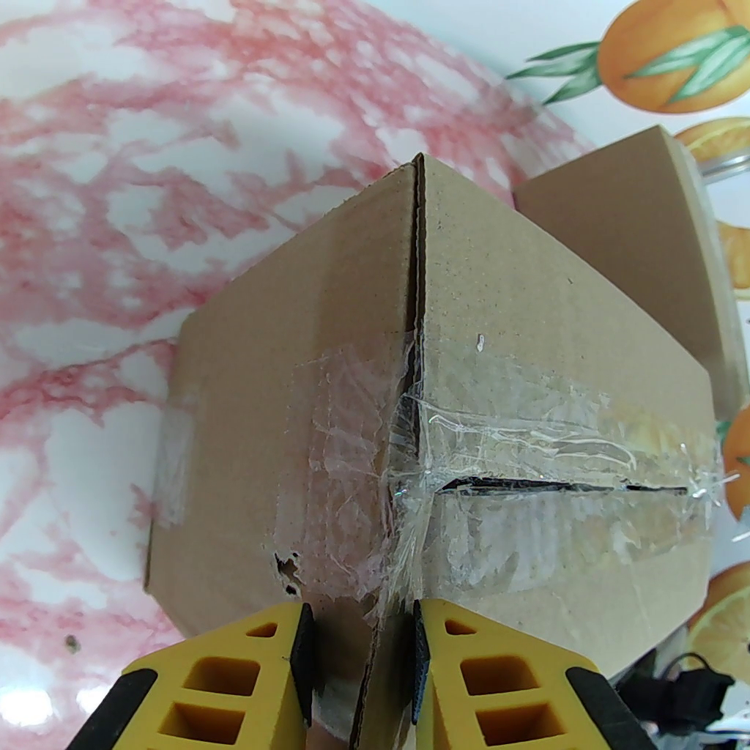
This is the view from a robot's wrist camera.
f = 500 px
Q1. How much should the hand move up or down, in its own frame, to line up with the tape at x=559, y=447 in m?
A1. 0.014m up

Q2. how far do I still have to push forward to be even with the tape at x=559, y=447
A: 0.031m B: 0.065m C: 0.015m D: 0.007m
A2. A

Q3. Work out how much the end effector should move sideways and vertically to point at the long slit at x=559, y=484.
A: 0.058m left and 0.005m up B: 0.058m right and 0.005m up
A3. B

